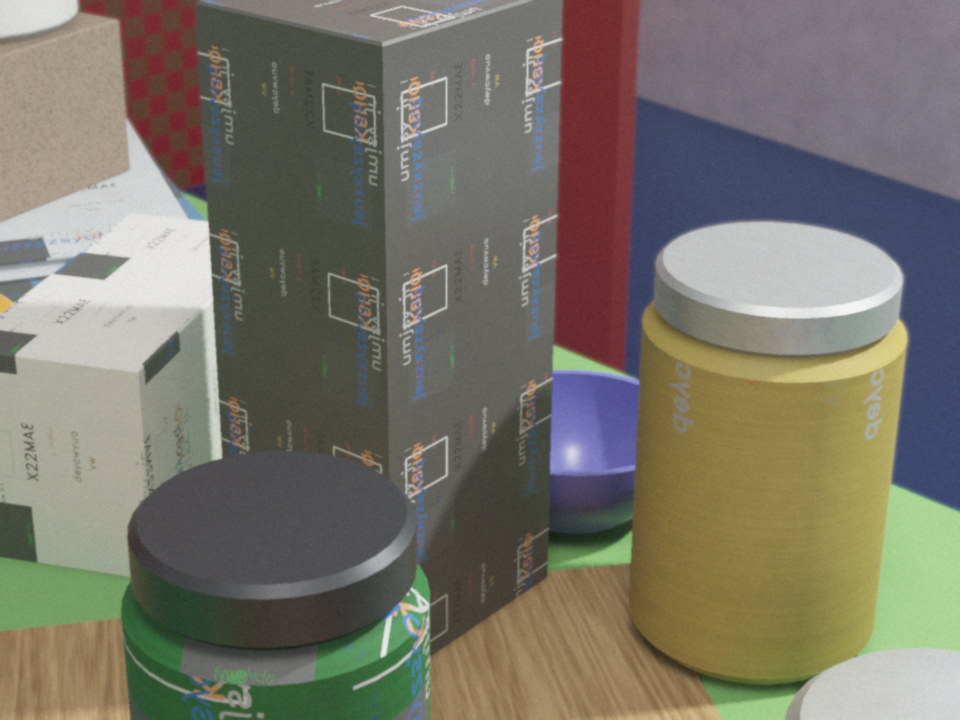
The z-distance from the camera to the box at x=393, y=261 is 49.9cm.
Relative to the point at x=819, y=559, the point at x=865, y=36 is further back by 292.9cm.
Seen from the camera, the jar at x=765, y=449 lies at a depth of 51.5cm.
